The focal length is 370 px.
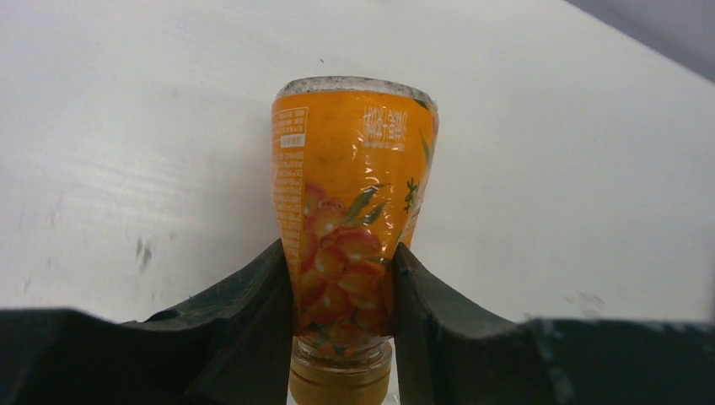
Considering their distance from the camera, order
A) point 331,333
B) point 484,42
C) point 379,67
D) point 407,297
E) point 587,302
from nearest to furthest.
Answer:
point 407,297 < point 331,333 < point 379,67 < point 484,42 < point 587,302

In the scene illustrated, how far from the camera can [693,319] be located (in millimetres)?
290

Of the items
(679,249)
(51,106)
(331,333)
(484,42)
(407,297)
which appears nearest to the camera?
(407,297)

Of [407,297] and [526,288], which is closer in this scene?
[407,297]

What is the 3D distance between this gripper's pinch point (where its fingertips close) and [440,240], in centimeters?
8.7

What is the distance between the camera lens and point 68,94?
15.8cm

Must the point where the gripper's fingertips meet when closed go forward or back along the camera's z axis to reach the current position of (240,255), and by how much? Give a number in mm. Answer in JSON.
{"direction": "forward", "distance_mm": 31}

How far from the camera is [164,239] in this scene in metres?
0.169

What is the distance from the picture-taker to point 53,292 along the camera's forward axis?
6.12 inches

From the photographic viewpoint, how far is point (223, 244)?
0.583 ft

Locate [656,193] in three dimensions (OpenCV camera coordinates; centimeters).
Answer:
(23.1, -1.0, 27.7)

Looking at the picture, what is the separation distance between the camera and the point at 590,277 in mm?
255

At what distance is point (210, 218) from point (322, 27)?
115 millimetres

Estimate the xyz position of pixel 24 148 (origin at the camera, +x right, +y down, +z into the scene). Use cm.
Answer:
(-14.0, -2.5, 15.2)

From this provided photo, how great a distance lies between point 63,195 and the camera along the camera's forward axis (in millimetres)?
157

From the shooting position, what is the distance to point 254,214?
0.182 m

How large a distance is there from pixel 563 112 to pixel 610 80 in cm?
5.3

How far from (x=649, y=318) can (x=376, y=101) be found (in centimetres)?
29.7

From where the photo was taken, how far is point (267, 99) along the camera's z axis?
185mm

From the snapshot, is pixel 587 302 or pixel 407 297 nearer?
pixel 407 297

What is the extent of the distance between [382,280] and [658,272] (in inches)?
11.06

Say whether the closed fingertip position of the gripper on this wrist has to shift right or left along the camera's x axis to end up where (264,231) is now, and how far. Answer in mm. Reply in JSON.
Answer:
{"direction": "left", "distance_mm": 41}

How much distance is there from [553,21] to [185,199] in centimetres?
25.8

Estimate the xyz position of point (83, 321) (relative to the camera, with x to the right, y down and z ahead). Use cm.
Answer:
(-2.7, 1.1, 3.5)

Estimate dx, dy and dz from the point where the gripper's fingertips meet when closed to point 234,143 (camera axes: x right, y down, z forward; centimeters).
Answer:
(-5.4, -4.8, 3.0)

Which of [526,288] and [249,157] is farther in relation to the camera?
[526,288]

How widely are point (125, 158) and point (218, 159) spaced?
40 mm
